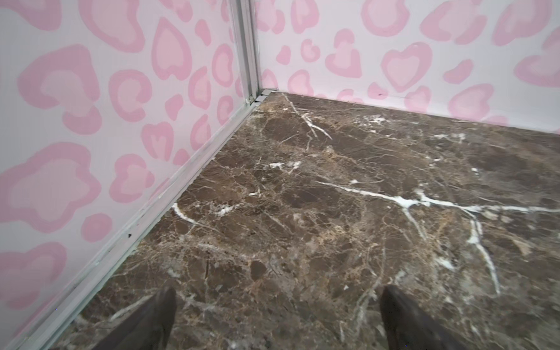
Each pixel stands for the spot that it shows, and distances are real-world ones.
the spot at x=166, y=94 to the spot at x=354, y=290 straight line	13.1 inches
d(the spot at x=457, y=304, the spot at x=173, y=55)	16.5 inches
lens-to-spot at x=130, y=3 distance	9.6 inches
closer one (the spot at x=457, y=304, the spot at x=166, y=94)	The spot at x=457, y=304
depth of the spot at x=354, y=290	7.4 inches
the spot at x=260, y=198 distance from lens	10.2 inches
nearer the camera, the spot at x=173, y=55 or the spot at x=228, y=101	The spot at x=173, y=55
